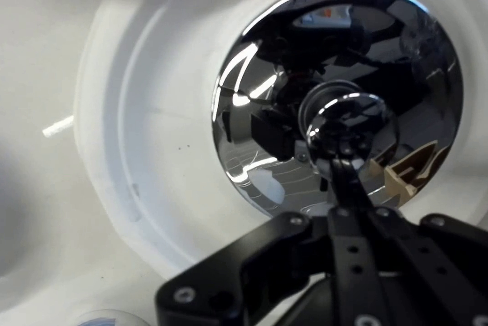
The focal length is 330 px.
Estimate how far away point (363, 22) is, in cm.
15.4
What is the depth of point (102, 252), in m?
0.208
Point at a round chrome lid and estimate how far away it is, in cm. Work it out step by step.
Position in the image: (327, 55)
Endpoints: (212, 107), (461, 107)
Span in pixels = 461 - 212 = 249 px
Physical span ≈ 12.9 cm
Depth = focal length × physical span / span in pixels = 330 × 12.9 / 249 = 17.1 cm
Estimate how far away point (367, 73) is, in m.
0.163
